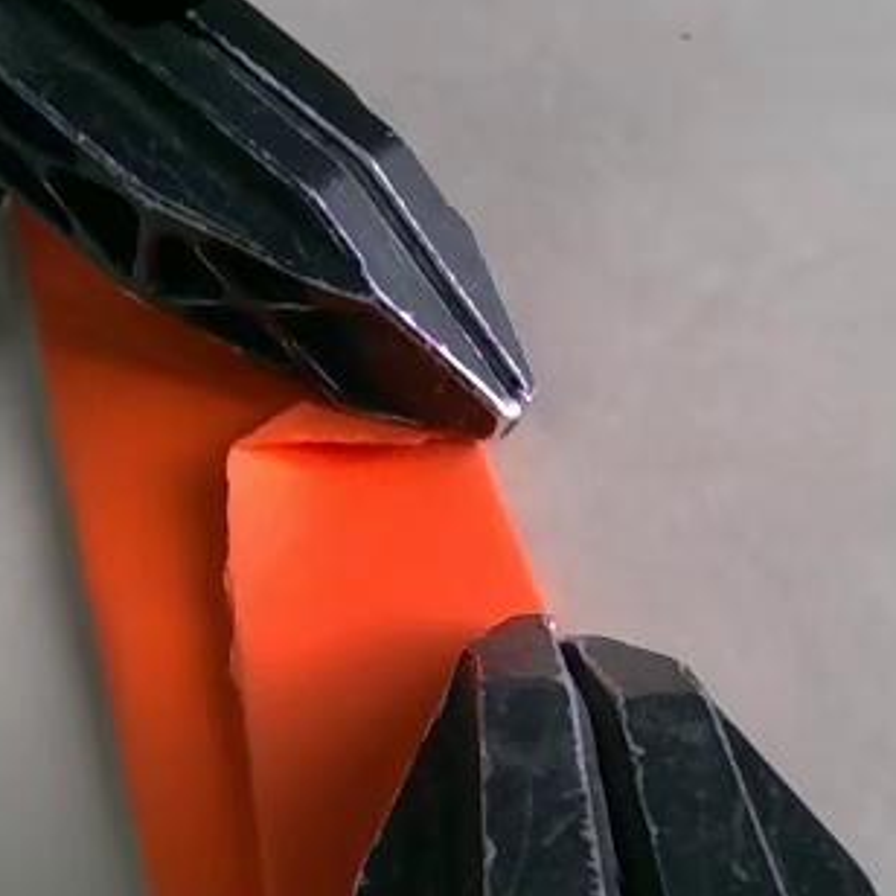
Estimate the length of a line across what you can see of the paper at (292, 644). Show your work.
Physical size ≈ 4.2 cm
Endpoints: (106, 684), (539, 593)
Size in pixels = √((539 - 106)² + (684 - 593)²) = 442 px
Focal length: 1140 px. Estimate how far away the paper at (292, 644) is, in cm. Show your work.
Depth = focal length · physical size / size in pixels = 1140 · 4.2 / 442 = 10.8 cm
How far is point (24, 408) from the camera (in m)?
0.127
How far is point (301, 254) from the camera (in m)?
0.105
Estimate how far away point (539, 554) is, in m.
0.112
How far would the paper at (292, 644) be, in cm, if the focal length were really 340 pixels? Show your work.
Depth = focal length · physical size / size in pixels = 340 · 4.2 / 442 = 3.2 cm
